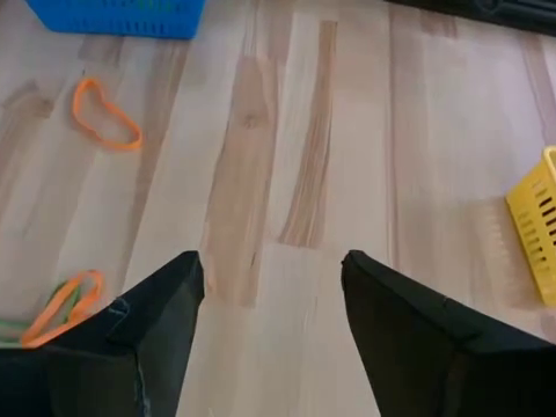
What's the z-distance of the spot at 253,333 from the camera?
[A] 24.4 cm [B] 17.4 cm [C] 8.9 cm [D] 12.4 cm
A
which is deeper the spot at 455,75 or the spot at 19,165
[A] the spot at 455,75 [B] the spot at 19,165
A
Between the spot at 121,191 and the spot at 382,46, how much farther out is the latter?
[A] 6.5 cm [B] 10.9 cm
B
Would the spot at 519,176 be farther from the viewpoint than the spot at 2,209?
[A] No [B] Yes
B
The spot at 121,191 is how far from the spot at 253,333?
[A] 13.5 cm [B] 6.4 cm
A
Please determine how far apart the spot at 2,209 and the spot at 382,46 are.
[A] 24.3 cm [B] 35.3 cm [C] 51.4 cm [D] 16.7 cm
B
